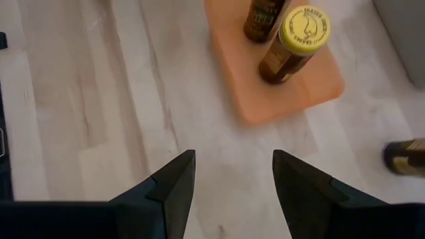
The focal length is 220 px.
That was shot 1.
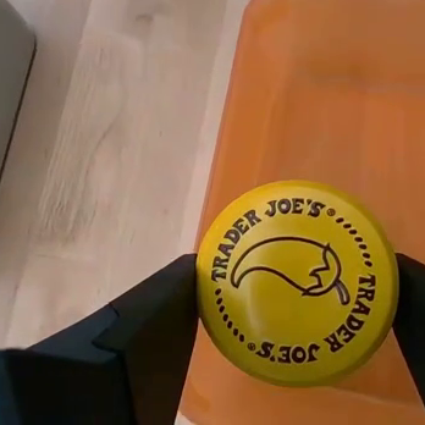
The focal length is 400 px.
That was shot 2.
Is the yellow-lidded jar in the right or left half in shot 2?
Right
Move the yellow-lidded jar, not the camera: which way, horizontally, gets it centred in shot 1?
Left
